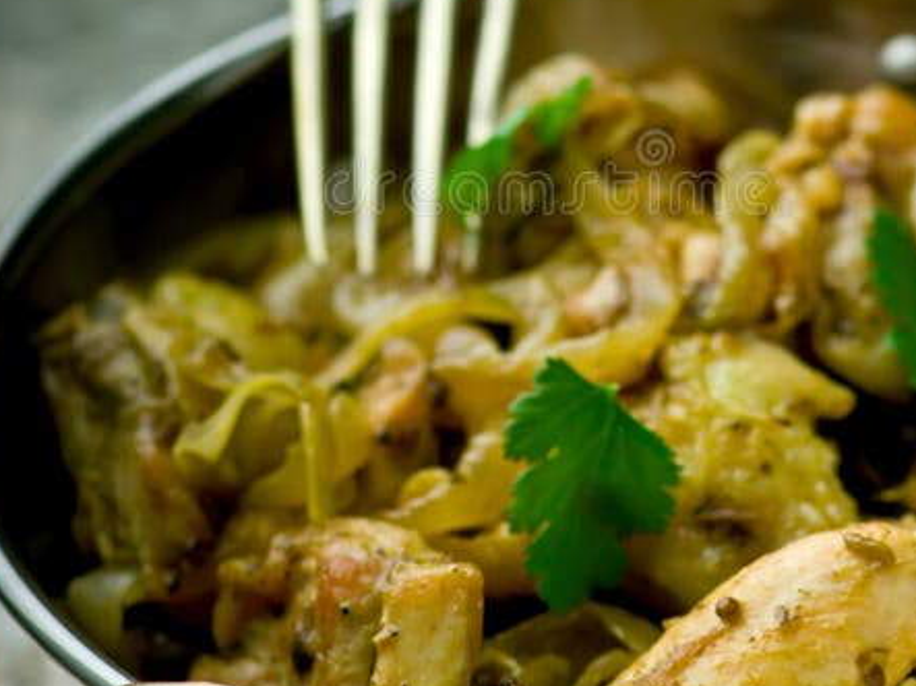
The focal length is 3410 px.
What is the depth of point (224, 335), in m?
0.34
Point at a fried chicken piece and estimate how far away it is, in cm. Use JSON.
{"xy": [745, 684], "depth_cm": 28.4}
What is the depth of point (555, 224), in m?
0.35
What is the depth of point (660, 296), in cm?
32.8
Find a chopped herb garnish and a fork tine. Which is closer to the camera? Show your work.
Chopped herb garnish: at (584, 482), depth ≈ 30.5 cm
Fork tine: at (373, 27), depth ≈ 36.5 cm
Depths: 30.5 < 36.5
Closer: chopped herb garnish
